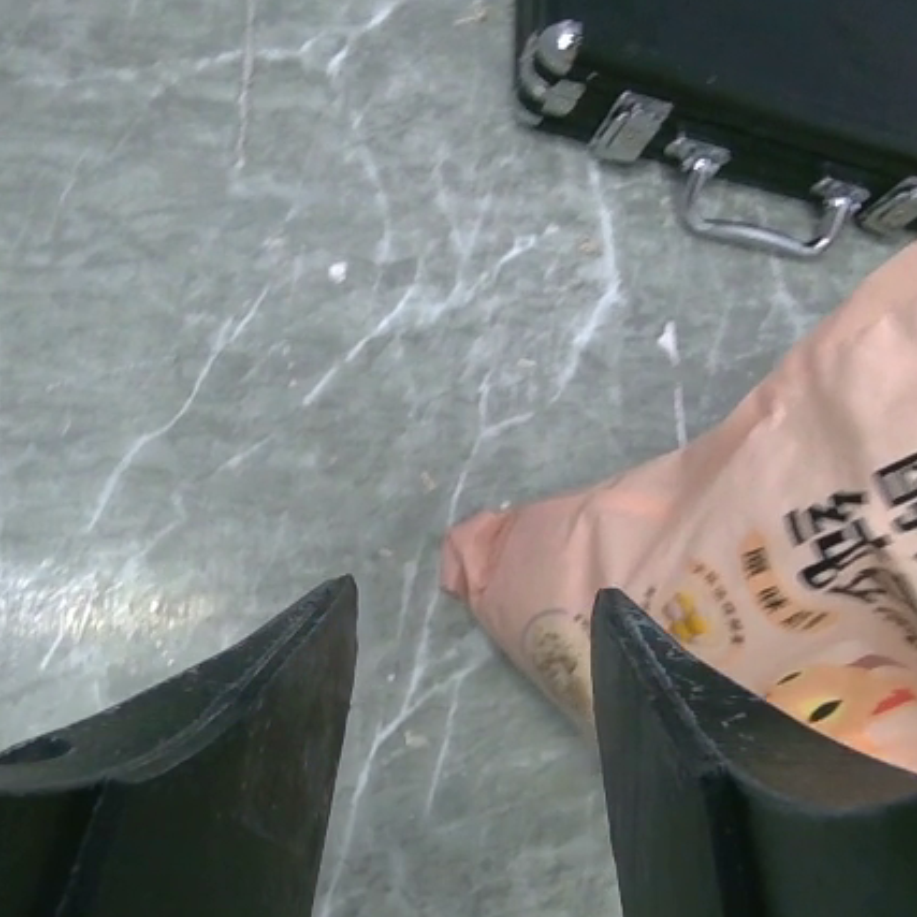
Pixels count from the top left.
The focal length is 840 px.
1. The case at x=845, y=97 would end up on which side, left or right, if the picture were turned through 360°?
[A] left [B] right
B
2. Would the case at x=845, y=97 be cut away before the middle if you cropped the photo bit by bit from its left side?
[A] no [B] yes
A
